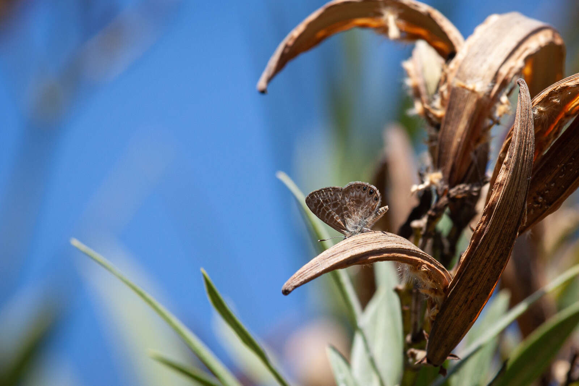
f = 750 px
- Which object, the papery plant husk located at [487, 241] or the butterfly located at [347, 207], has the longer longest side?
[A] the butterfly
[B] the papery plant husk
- B
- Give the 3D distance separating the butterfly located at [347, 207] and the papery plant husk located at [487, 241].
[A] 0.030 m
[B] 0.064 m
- A
